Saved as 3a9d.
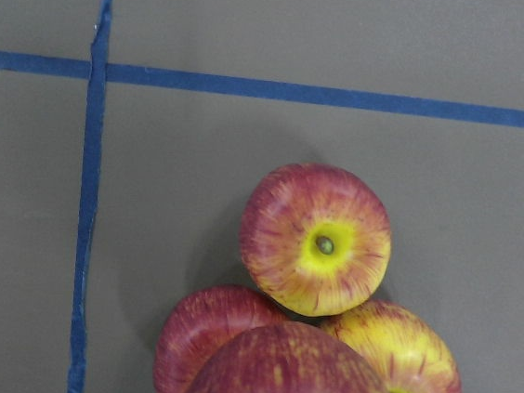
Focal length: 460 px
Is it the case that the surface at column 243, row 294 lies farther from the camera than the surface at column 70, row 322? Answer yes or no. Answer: No
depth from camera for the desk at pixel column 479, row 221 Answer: About 24.0cm
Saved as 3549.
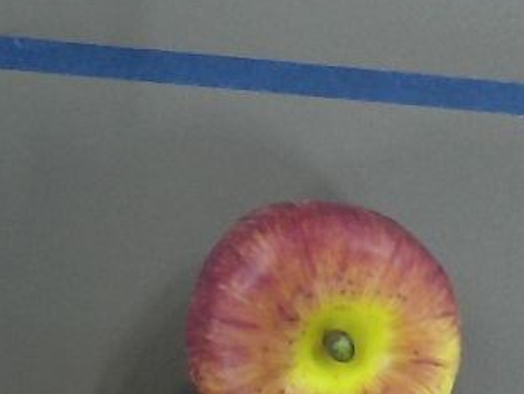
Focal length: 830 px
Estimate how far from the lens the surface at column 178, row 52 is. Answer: About 24.2cm
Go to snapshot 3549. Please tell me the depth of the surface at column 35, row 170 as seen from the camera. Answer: About 23.9cm
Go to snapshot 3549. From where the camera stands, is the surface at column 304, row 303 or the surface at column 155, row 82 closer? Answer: The surface at column 304, row 303
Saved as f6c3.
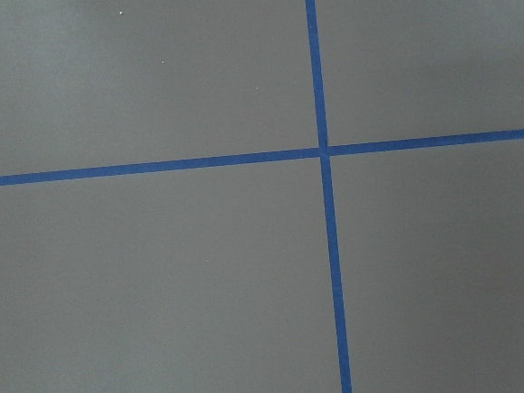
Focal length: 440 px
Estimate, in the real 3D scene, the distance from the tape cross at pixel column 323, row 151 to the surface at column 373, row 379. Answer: About 23.9cm
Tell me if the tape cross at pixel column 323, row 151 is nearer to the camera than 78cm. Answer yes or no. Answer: Yes
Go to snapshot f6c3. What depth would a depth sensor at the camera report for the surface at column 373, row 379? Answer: About 44.1cm
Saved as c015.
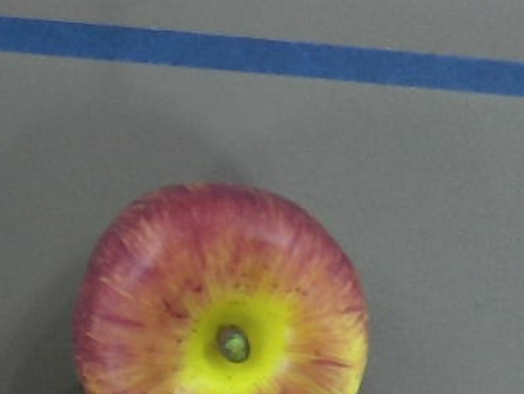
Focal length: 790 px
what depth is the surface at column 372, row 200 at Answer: About 21.8cm
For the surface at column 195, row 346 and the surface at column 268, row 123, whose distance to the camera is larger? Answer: The surface at column 268, row 123
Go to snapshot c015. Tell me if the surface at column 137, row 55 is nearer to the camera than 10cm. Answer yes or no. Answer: No
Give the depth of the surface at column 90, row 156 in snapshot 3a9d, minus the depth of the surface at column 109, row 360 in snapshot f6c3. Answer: -23.6cm
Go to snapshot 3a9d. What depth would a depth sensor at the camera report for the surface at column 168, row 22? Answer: About 23.3cm
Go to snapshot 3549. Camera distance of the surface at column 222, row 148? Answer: About 24.0cm
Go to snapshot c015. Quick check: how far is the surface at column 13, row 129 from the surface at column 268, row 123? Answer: About 6.8cm
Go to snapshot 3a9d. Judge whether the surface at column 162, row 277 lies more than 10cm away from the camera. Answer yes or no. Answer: Yes
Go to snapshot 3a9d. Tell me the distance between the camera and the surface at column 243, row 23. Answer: About 23.3cm
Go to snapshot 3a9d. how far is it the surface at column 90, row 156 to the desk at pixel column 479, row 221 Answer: About 20.8cm
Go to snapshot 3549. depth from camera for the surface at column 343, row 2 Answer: About 24.4cm
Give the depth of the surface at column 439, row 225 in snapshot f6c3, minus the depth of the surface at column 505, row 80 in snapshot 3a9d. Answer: 20.3cm
